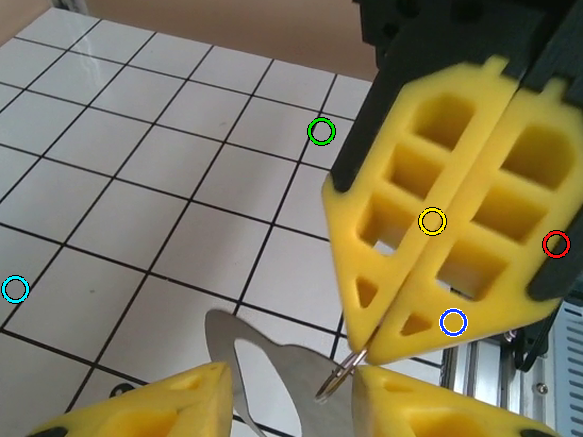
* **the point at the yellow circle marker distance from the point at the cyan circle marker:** 44.6 cm
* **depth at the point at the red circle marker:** 7.6 cm
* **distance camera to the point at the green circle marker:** 56.0 cm
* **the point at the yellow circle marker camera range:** 8.4 cm
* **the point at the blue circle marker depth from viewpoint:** 8.2 cm
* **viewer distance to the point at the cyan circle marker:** 40.6 cm
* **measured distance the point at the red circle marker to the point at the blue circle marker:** 2.3 cm
